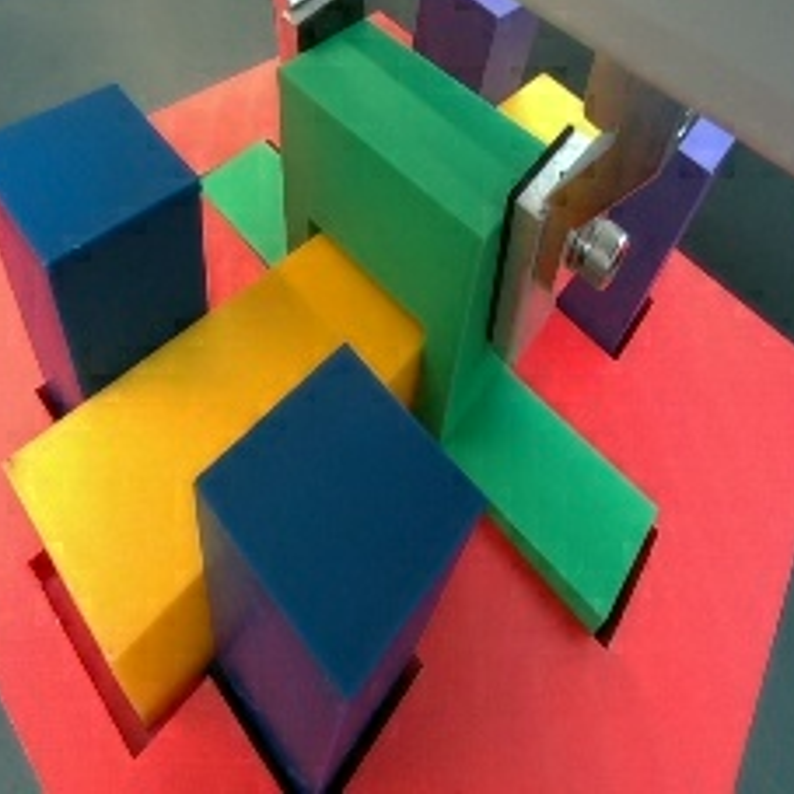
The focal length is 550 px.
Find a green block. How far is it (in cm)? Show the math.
Position in the image: (564, 505)
Endpoints: (506, 530), (590, 446)
Span in the image = sqrt((590 - 506)**2 + (530 - 446)**2) = 119 px
True span ~ 3.1 cm
Depth = focal length * true span / span in the image = 550 * 3.1 / 119 = 14.3 cm
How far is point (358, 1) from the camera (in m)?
0.14
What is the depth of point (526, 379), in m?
0.17
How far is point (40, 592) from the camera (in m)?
0.11
